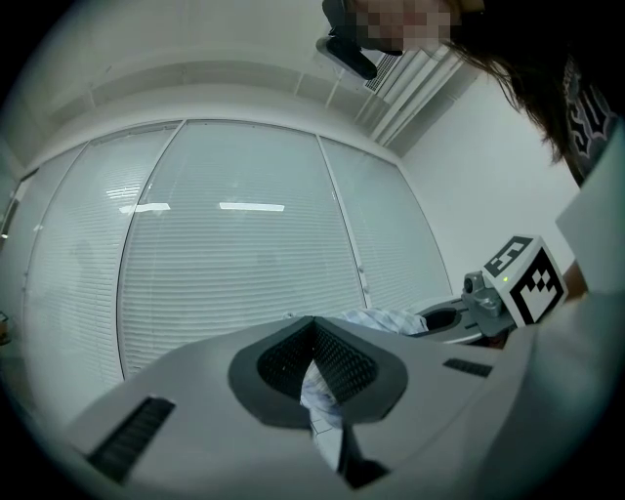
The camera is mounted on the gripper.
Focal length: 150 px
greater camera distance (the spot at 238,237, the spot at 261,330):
The spot at 238,237.
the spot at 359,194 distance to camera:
100.0 centimeters.
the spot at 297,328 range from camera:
9.2 centimeters.
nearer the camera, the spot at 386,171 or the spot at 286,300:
The spot at 286,300.
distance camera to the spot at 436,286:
96.9 centimeters.
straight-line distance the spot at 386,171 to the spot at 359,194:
74.2 centimeters.
